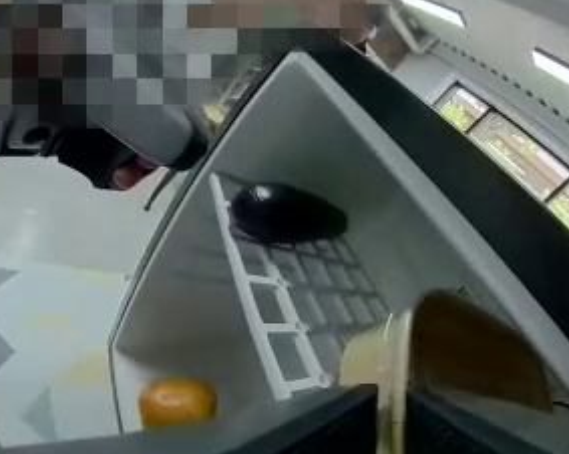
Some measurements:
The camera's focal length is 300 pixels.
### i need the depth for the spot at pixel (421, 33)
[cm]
Approx. 416.1 cm.

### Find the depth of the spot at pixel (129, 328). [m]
Approx. 0.380 m.

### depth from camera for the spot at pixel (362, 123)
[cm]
Approx. 13.3 cm.

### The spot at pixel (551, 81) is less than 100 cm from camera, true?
No.

